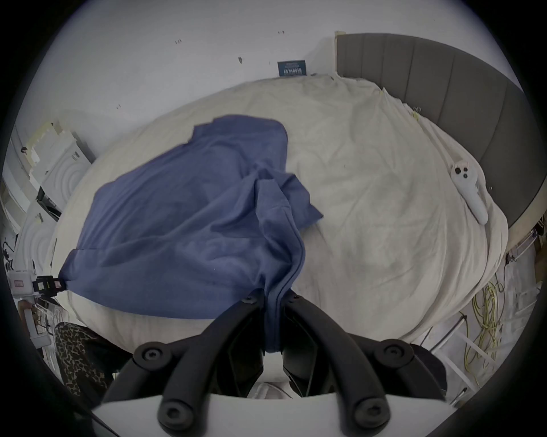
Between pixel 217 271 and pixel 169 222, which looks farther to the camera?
pixel 169 222

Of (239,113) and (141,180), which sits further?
(239,113)

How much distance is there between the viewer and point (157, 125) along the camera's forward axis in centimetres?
57.2

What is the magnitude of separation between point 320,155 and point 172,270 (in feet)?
0.921

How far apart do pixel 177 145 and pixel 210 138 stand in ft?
0.372

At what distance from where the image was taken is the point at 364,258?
15.8 centimetres

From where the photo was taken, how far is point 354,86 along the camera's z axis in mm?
444

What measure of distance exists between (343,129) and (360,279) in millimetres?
285

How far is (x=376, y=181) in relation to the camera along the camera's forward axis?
0.207 meters

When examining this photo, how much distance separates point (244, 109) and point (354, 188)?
401 mm

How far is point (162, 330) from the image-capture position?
0.141m

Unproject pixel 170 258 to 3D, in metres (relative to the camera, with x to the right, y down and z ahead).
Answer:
(-0.135, 0.052, 0.180)

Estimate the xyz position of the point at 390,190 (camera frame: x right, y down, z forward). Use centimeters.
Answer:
(17.1, -4.1, 19.5)

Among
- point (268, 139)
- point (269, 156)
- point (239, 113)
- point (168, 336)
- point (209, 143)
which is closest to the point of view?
point (168, 336)

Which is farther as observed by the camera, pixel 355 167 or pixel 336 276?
pixel 355 167

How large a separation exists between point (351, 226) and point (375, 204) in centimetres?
5.3

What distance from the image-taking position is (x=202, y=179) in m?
0.253

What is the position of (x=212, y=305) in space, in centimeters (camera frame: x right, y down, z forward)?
(-6.7, 9.4, 15.1)

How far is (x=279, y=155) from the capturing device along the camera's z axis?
258mm

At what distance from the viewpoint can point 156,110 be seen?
0.775 meters

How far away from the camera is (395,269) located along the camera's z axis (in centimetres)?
14.3

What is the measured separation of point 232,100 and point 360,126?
19.32 inches

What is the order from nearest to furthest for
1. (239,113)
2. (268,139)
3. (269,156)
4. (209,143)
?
(269,156) → (268,139) → (209,143) → (239,113)
